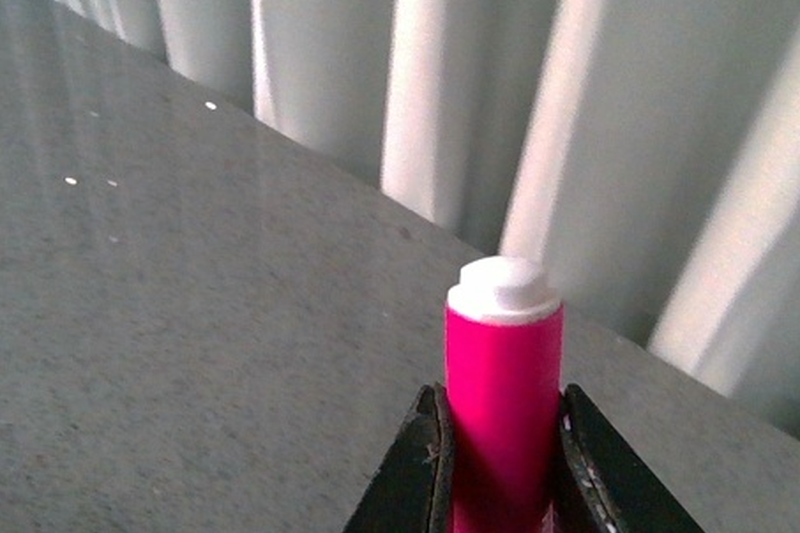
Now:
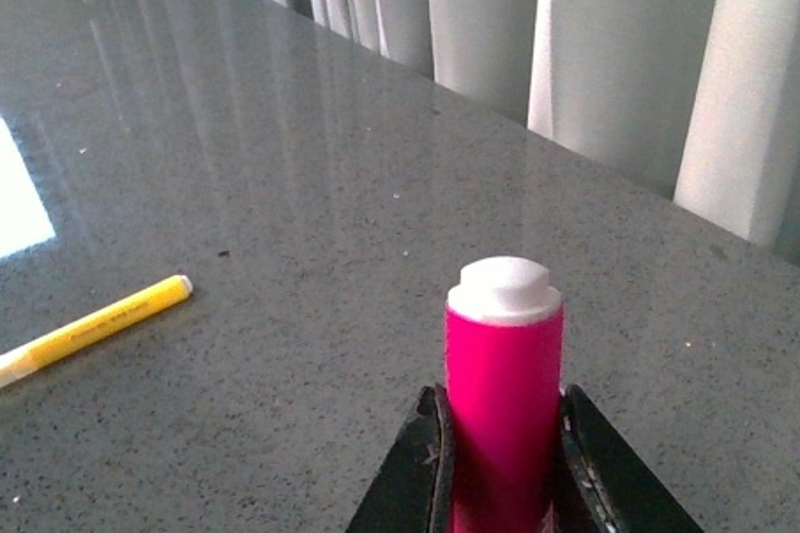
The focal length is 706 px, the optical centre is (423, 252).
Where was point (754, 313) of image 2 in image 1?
[421, 288]
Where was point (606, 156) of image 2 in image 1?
[322, 146]
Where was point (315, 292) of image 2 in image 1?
[12, 280]
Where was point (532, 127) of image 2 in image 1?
[257, 118]
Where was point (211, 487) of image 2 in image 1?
out of view
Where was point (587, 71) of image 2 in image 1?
[297, 69]
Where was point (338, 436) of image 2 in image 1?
[17, 418]
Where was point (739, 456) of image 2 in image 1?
[382, 409]
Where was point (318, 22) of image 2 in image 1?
out of view
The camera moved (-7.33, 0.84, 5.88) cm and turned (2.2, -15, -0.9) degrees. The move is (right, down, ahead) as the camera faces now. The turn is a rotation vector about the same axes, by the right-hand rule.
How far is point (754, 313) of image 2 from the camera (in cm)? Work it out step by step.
In image 1: (421, 288)
Lens distortion: small
Corrected for the turn = (421, 288) rotated by (-2.2, 15, 0.9) degrees = (609, 319)
Parallax in x = 609 − 754 = -145 px
Pixels from centre = 609 − 423 = 186 px
Depth = (focal length × move right − pixels from centre × move ahead) / parallax = (706 × (-7.33) − 186 × 5.88) / (-145) = (-5174.98 − 1093.68) / (-145) = -6268.66 / (-145) = 43.2 cm
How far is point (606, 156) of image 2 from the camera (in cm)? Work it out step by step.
In image 1: (322, 146)
Lens distortion: small
Corrected for the turn = (322, 146) rotated by (-2.2, 15, 0.9) degrees = (509, 174)
Parallax in x = 509 − 606 = -97 px
Pixels from centre = 509 − 423 = 86 px
Depth = (focal length × move right − pixels from centre × move ahead) / parallax = (706 × (-7.33) − 86 × 5.88) / (-97) = (-5174.98 − 505.68) / (-97) = -5680.66 / (-97) = 58.6 cm
